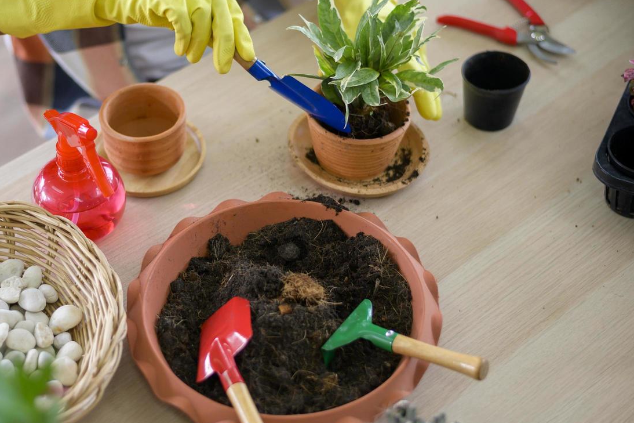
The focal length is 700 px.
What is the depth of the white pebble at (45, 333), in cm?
80.5
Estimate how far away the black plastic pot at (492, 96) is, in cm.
110.3
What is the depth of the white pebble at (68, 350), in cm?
79.2
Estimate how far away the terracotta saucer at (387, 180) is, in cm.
104.8
